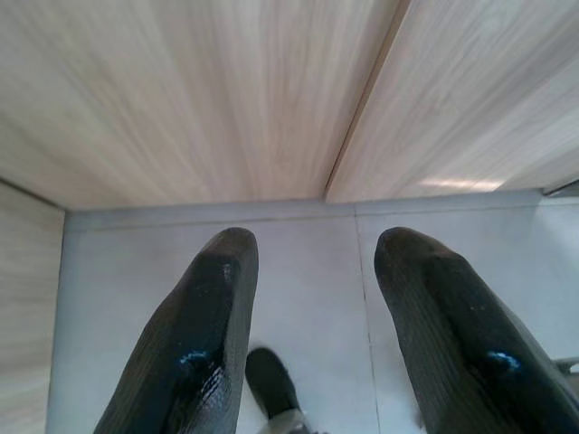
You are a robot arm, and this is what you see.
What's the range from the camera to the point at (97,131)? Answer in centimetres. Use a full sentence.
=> The scene depth at the point at (97,131) is 43.3 cm.
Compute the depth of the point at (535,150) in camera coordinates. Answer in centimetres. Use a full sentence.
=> Measured from the camera, the point at (535,150) is 57.3 cm away.
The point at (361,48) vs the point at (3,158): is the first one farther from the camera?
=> Nope.
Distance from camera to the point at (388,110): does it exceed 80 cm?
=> Nope.
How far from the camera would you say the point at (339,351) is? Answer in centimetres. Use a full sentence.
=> From the viewpoint of this photo, the point at (339,351) is 69.0 cm away.
